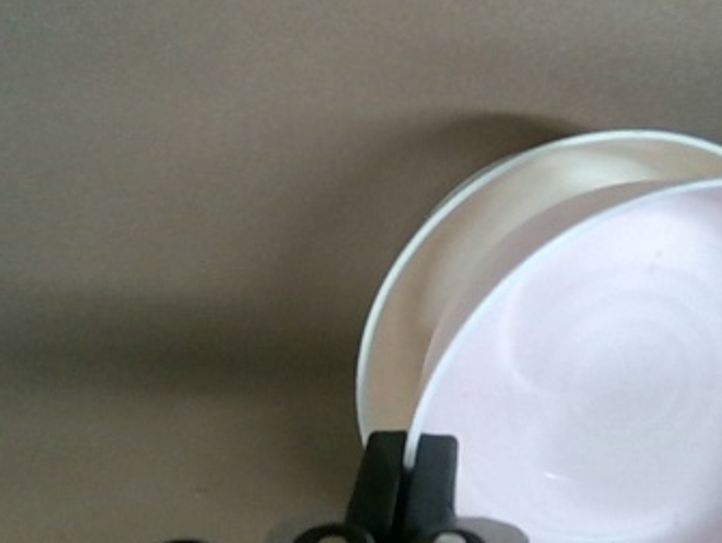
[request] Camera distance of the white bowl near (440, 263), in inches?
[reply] about 8.6 inches
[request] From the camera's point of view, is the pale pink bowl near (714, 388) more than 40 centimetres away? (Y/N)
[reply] N
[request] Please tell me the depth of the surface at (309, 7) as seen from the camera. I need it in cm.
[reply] about 20.4 centimetres
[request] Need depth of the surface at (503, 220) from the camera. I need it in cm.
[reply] about 21.3 centimetres
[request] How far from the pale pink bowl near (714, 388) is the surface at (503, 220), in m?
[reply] about 0.066 metres
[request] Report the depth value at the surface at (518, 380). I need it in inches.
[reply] about 7.8 inches
